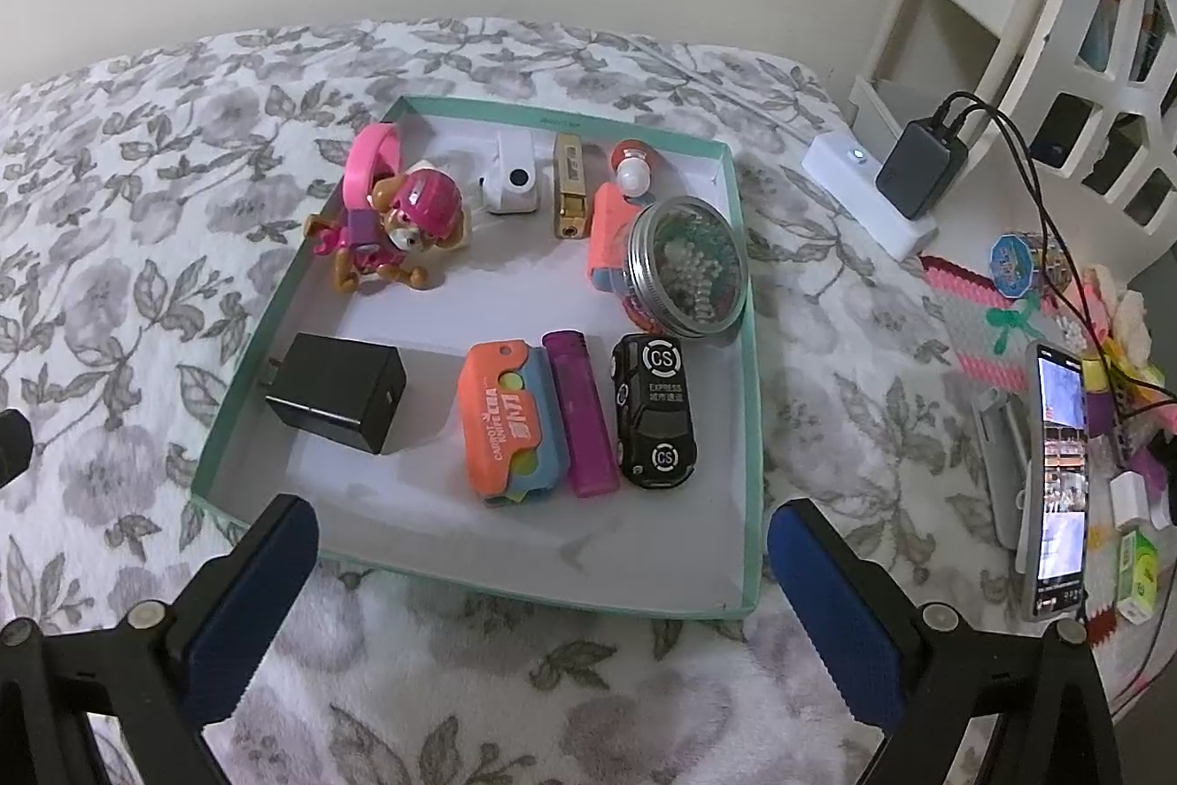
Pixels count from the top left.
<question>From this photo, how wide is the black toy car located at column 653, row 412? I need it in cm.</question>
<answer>3.2 cm</answer>
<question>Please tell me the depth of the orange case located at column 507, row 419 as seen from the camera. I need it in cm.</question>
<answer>22.3 cm</answer>
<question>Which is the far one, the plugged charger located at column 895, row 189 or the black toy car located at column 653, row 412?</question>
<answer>the plugged charger</answer>
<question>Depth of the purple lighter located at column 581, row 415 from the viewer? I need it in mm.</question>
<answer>239 mm</answer>
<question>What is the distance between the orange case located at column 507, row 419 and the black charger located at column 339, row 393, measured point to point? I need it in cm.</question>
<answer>7.1 cm</answer>
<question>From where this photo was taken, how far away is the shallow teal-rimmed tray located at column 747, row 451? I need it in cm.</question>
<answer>22.9 cm</answer>
